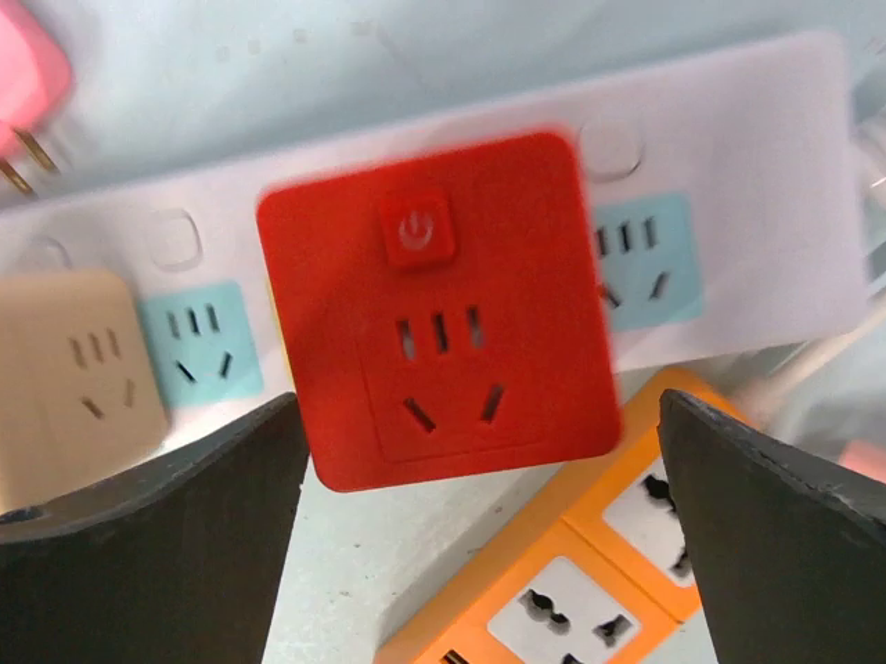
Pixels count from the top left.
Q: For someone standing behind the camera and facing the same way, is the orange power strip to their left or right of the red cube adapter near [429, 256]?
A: right
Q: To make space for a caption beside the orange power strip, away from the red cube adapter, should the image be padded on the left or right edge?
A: right
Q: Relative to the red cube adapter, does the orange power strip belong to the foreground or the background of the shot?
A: the background
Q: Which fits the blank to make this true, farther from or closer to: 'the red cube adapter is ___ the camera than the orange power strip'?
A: closer to
